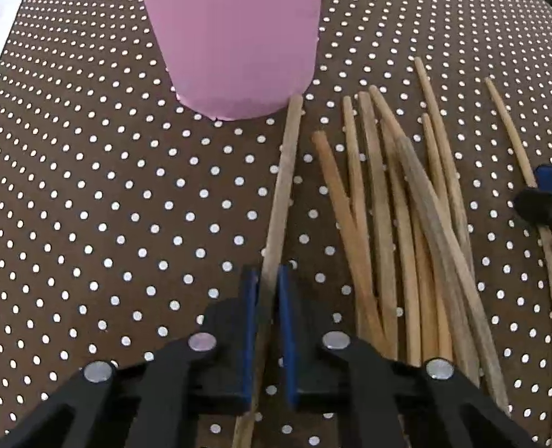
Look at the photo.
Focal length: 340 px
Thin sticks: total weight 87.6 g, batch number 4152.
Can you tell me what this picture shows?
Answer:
A dark gripper is over a thin wooden stick on a brown dotted surface, with more sticks lying to the right and the bottom of a pinkish-purple object at the top.
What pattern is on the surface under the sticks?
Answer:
Small white polka dots
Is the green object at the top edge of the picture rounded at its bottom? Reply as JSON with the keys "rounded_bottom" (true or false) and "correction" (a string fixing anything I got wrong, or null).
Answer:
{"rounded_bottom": true, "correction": "The object at the top edge is pinkish-purple, not green."}
how far is the point at (521, 283) from the brown polka-dot tablecloth at pixel (86, 175) in real life
Report lengths in m. Number only.
Answer:
0.225
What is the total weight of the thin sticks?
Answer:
The thin sticks weigh 87.6 g in total.
